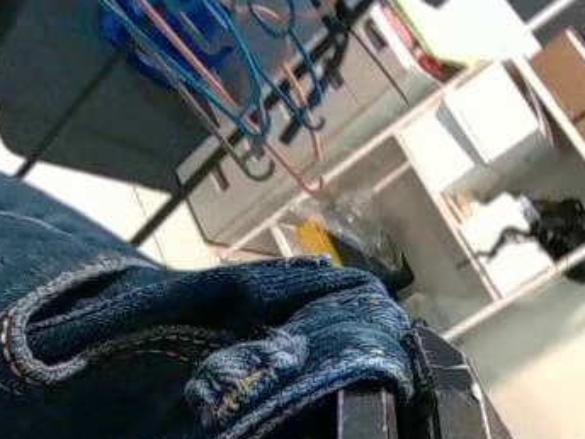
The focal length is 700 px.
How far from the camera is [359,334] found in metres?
0.090

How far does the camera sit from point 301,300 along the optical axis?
0.363ft

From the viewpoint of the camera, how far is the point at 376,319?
0.097 meters

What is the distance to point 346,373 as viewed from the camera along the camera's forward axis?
0.081 meters

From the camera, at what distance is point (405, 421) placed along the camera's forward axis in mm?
81

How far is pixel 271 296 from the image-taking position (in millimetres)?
113
